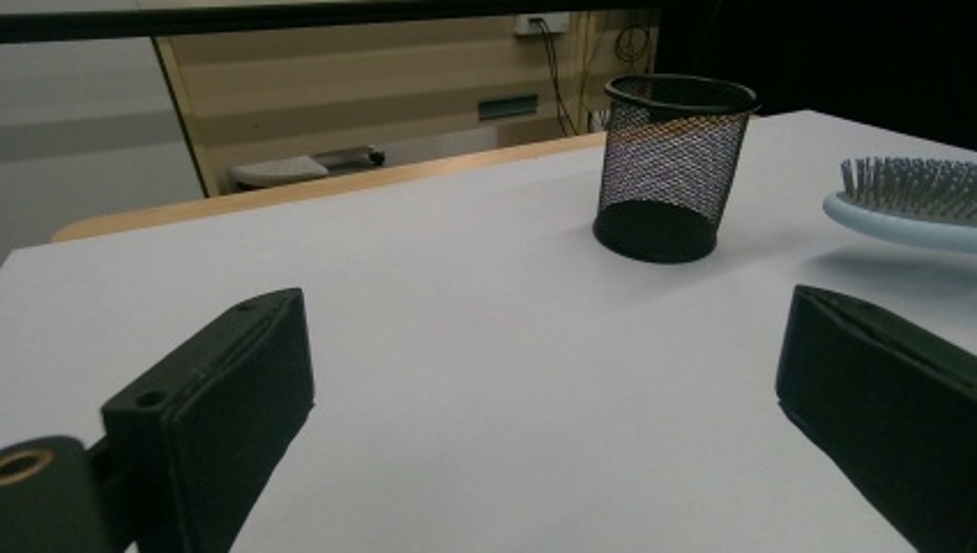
- To grasp the cup near (673, 162), what opening width is needed?
Options: 20.2 centimetres | 4.7 centimetres | 12.4 centimetres | 7.7 centimetres
- 7.7 centimetres
- Next: overall length of the cup near (673, 162).
Options: 12.6 centimetres | 5.9 centimetres | 8.6 centimetres | 18.4 centimetres
- 12.6 centimetres
